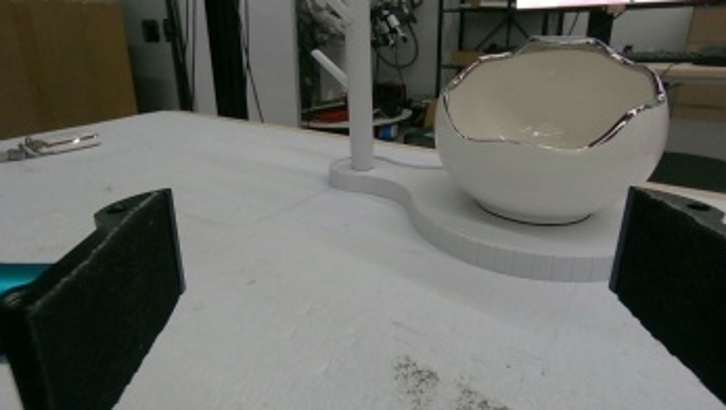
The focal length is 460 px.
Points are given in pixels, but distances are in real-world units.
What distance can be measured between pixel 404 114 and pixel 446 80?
19.91 inches

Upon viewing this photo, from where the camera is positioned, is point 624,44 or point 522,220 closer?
point 522,220

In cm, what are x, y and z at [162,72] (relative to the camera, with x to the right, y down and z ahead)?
(-105.6, -69.9, 232.2)

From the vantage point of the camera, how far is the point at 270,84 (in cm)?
271.7

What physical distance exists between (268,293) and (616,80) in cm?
24.5

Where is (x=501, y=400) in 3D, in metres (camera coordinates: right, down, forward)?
(0.051, 0.072, 0.171)

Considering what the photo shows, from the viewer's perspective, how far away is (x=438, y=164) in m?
0.436

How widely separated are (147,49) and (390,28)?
163.8 centimetres

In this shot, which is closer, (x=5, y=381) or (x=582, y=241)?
(x=5, y=381)

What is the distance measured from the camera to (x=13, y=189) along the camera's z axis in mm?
394

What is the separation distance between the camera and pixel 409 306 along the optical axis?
227mm

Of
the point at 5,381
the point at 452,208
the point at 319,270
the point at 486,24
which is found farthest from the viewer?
the point at 486,24

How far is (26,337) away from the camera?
0.168 feet

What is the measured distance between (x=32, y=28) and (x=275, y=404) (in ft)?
6.857

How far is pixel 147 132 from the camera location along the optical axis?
0.594m

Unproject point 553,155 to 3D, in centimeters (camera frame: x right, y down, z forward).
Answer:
(9.9, -2.6, 23.9)

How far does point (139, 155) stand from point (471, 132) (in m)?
0.368

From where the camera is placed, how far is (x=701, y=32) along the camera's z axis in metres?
2.001

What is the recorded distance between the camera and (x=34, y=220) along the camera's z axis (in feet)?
1.085

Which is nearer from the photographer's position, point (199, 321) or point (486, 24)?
point (199, 321)

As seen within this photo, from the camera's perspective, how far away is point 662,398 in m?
0.172

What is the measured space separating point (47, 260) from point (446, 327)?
239 mm

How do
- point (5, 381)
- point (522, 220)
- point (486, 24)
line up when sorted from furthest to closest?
point (486, 24) > point (522, 220) > point (5, 381)
